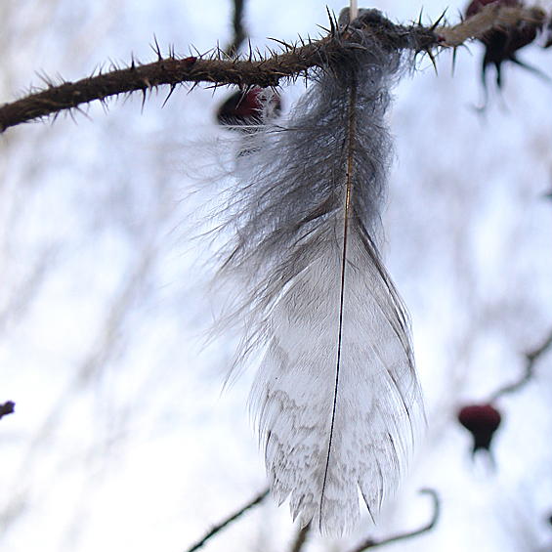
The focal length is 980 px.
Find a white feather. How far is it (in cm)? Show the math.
Pixel: (325, 288)
Opposite edges: (333, 534), (360, 11)
Span in pixels = sqrt((360 - 333)**2 + (534 - 11)**2) = 524 px
True span ~ 10.3 cm
Distance = focal length * true span / span in pixels = 980 * 10.3 / 524 = 19.3 cm
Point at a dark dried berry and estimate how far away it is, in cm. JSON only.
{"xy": [501, 36], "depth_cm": 20.9}
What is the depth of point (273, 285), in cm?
19.5
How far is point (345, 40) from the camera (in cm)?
17.5
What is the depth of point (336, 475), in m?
0.177
